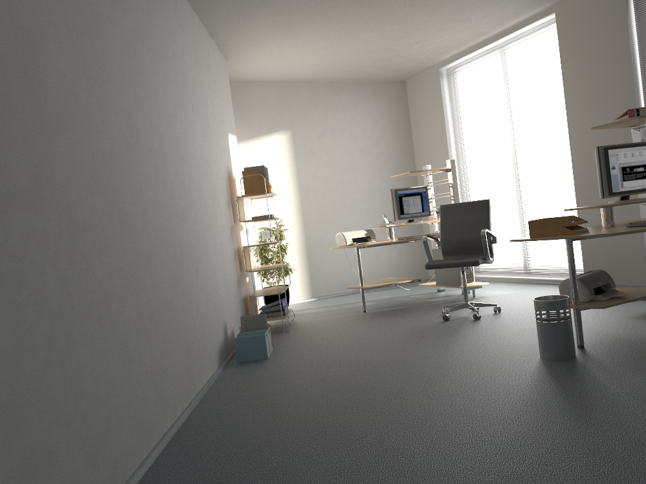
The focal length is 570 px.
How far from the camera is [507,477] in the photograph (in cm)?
207

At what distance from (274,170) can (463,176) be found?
2.56 m

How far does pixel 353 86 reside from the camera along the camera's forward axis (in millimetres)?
8199

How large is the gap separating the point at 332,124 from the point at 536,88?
2734mm

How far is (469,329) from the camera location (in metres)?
4.68

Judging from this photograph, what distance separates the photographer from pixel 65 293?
6.78 ft

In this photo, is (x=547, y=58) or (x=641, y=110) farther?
(x=547, y=58)

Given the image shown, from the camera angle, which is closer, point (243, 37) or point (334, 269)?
point (243, 37)

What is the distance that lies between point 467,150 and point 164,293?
215 inches

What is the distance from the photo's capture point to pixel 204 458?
2.61 meters

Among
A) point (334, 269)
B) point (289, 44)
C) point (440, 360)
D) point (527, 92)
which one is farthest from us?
point (334, 269)

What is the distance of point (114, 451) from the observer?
7.58 ft

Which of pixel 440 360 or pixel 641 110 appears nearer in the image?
pixel 440 360

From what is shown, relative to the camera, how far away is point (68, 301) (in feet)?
6.84

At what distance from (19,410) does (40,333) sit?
0.26 meters

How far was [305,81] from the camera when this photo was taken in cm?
787

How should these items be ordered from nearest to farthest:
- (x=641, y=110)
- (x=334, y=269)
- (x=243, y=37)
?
(x=641, y=110), (x=243, y=37), (x=334, y=269)

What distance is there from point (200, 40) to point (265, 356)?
9.44 feet

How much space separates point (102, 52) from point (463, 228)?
3.70m

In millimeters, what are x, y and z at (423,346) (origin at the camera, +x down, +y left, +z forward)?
(780, -749, 4267)

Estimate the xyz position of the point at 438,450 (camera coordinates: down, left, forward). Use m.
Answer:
(0.87, -0.48, 2.38)

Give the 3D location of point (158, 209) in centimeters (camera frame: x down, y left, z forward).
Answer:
(-19, 94, 329)

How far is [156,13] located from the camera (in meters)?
3.77
